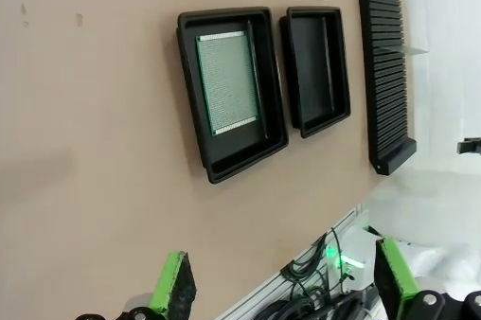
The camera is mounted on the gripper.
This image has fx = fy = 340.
Question: Pick the nearer of the dotted green board at (224,53) and the tray at (311,29).
Answer: The dotted green board

Question: Which is largest, the dotted green board at (224,53) or the tray at (311,29)?
Answer: The tray

